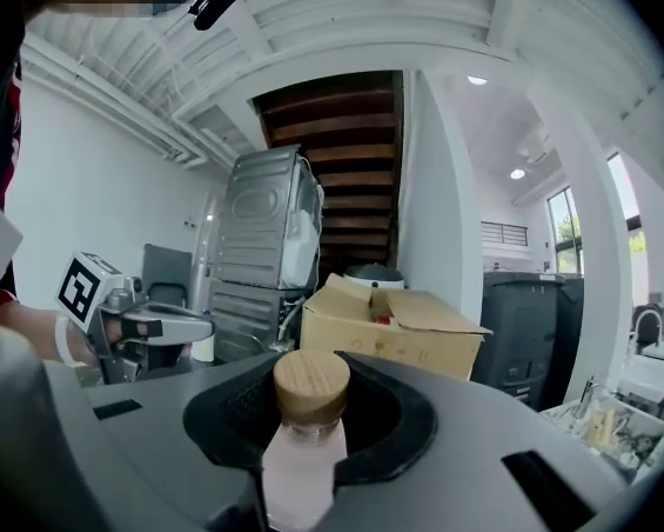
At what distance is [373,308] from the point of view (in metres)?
0.960

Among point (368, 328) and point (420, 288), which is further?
point (420, 288)

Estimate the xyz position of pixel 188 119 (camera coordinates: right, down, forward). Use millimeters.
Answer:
(-1445, -1512, 1167)

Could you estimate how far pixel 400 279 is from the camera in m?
1.409

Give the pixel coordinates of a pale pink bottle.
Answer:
(301, 472)

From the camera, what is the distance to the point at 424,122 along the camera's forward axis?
99.4 cm

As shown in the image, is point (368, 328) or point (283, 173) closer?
point (368, 328)

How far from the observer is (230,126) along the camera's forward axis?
1556mm

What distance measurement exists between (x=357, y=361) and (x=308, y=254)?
100.9 centimetres

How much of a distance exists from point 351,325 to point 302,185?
2.852 feet

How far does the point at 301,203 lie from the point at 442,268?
858 mm

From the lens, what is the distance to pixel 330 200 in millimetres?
2004

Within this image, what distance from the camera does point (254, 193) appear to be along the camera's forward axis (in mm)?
936

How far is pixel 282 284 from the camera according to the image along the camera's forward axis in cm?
88.4

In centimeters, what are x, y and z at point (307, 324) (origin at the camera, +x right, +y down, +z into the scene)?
(-7.5, 18.1, 53.3)

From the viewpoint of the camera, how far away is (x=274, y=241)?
88.2 centimetres

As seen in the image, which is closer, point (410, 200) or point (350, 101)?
point (350, 101)

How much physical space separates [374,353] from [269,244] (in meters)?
0.707
